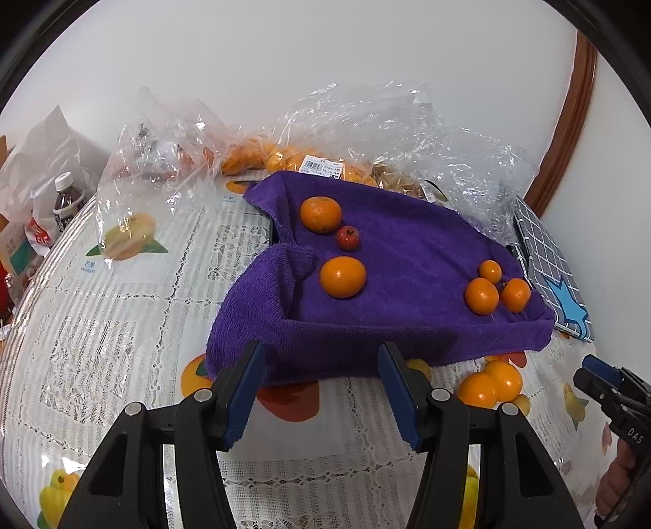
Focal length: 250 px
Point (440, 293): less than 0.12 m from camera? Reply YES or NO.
NO
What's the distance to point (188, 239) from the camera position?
about 0.203 m
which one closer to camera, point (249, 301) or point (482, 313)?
point (249, 301)
